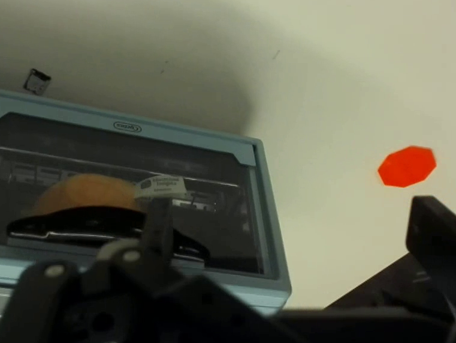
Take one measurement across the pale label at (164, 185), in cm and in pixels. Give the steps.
Actual size ≈ 3.9 cm
Endpoints: (135, 187), (184, 185)
Apparent size = √((184 - 135)² + (187 - 185)²) = 49 px
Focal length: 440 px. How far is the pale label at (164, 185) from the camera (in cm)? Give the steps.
Depth = focal length × actual size / apparent size = 440 × 3.9 / 49 = 35.0 cm
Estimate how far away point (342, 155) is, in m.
0.489
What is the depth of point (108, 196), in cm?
32.1
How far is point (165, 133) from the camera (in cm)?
39.7
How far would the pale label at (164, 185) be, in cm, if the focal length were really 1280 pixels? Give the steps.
Depth = focal length × actual size / apparent size = 1280 × 3.9 / 49 = 101.9 cm
